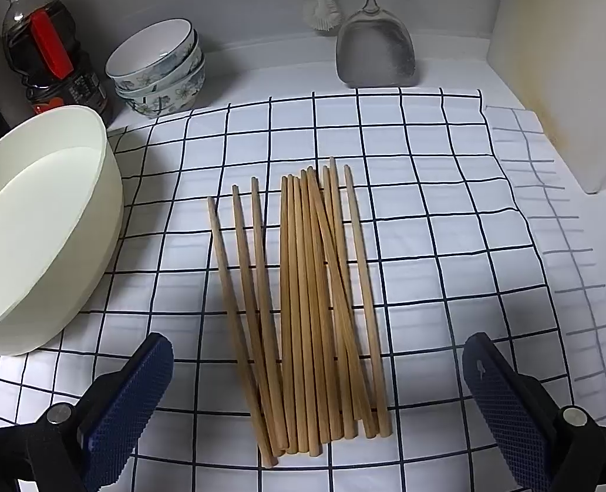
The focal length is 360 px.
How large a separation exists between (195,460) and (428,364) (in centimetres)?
18.0

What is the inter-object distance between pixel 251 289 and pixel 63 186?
0.849ft

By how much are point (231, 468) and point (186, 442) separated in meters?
0.04

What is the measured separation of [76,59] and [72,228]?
0.28 meters

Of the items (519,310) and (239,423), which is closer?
(239,423)

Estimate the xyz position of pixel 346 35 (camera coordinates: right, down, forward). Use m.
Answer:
(0.047, -0.237, 0.356)

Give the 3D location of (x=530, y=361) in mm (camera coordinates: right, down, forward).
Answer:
(172, 88, 225)

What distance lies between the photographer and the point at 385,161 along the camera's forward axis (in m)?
0.34

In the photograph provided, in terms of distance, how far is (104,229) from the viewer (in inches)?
10.96

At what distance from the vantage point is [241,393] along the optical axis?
24.0 cm

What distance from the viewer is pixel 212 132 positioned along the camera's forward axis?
37.0 cm

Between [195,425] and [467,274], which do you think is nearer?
[195,425]

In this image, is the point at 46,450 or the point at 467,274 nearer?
the point at 46,450

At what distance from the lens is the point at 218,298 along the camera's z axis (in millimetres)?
282

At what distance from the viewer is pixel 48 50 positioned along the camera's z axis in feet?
0.97

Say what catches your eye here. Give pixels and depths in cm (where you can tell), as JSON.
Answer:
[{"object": "white black-checked cloth", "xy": [434, 256], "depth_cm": 28.4}, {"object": "brush", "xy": [321, 9], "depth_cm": 38.3}, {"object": "white cutting board", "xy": [603, 22]}, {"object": "hanging metal spatula", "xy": [375, 43], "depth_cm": 35.6}]

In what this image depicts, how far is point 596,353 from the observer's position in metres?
0.22

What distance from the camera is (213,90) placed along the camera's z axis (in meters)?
0.44
